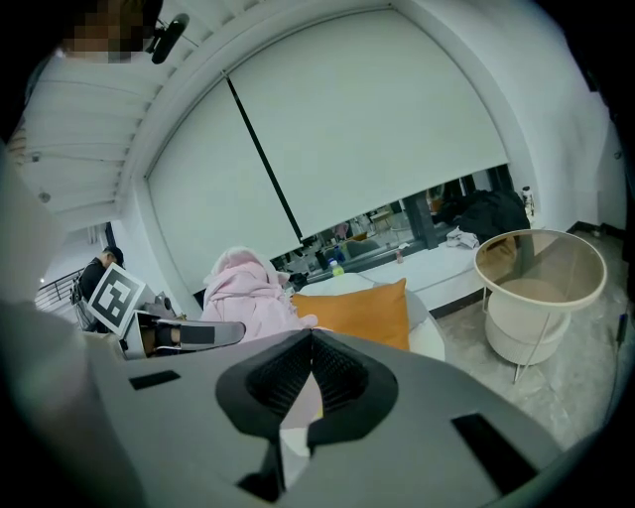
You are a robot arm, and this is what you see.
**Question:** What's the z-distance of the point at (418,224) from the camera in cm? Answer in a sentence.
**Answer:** From the lens, the point at (418,224) is about 91.6cm away.

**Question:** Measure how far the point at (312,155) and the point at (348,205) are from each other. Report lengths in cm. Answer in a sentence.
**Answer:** Between the point at (312,155) and the point at (348,205), the distance is 39.5cm.

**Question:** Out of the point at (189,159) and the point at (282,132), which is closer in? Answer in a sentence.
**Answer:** Checking the point at (189,159) against the point at (282,132), the one with less depth is the point at (282,132).

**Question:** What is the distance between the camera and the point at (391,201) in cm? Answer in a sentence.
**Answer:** From the lens, the point at (391,201) is about 81.3cm away.

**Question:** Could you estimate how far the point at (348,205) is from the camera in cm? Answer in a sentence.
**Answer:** The point at (348,205) sits 87.7cm from the camera.

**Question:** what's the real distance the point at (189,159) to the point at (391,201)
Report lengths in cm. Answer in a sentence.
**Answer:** The 3D distance between the point at (189,159) and the point at (391,201) comes to 172.6cm.

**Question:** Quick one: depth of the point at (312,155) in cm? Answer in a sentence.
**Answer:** The camera is separated from the point at (312,155) by 83.4cm.

